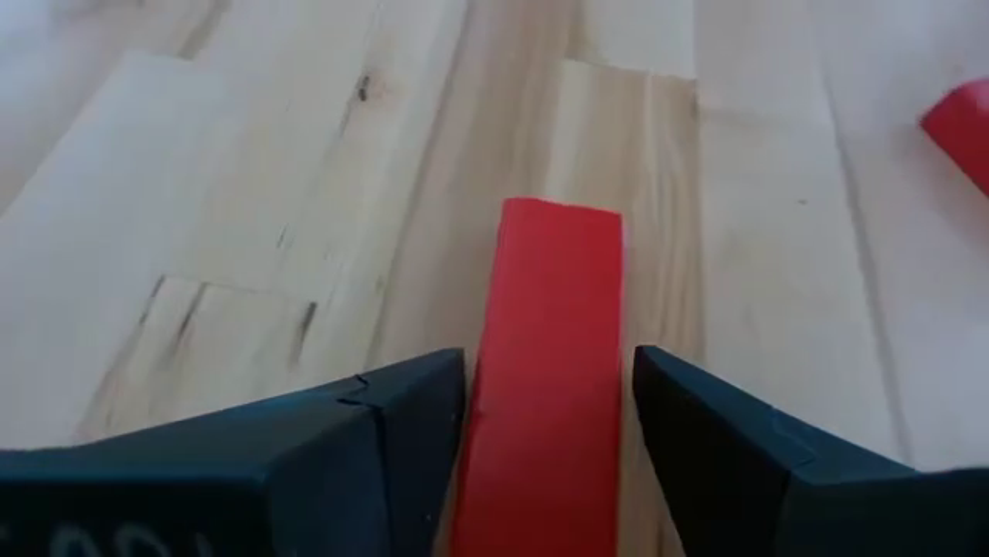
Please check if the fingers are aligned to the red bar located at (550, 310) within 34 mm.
yes
